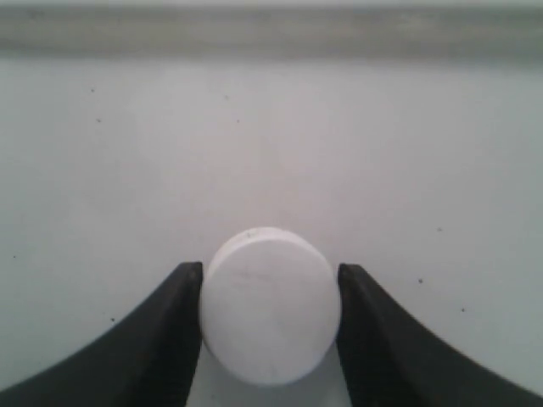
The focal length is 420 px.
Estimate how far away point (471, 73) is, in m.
0.132
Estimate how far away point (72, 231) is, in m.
0.153
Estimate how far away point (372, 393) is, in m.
0.062
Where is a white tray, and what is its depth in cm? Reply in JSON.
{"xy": [271, 127], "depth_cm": 14.2}
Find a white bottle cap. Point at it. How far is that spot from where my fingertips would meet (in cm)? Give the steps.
Where the fingertips would meet: at (275, 296), depth ≈ 12.0 cm
White bottle cap: at (270, 314), depth ≈ 9.8 cm
Forward = object depth − fingertip depth = 9.8 − 12.0 = -2.2 cm
Right of the fingertips ≈ -0.2 cm
Down from the fingertips ≈ -0.2 cm
Straight-line distance = √(forward² + right² + down²) = √((-2.2)² + (-0.2)² + (-0.2)²) = 2.2 cm
